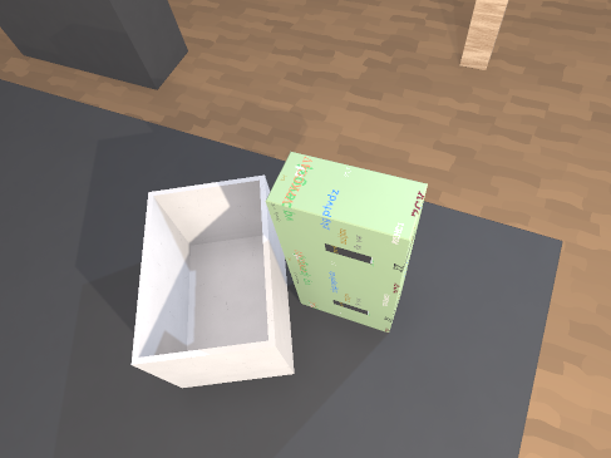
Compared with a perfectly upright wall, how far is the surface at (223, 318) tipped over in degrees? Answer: 90
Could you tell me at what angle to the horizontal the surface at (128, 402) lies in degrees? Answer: 0
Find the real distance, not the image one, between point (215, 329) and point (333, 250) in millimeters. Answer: 208
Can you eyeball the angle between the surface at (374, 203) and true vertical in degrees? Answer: 90
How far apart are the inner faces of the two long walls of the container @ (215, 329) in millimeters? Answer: 109
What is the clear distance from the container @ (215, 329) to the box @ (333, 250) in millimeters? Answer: 14
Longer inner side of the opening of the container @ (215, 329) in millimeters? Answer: 164
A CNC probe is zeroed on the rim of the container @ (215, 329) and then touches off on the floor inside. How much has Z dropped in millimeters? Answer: 106
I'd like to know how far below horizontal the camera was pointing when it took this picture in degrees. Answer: 59
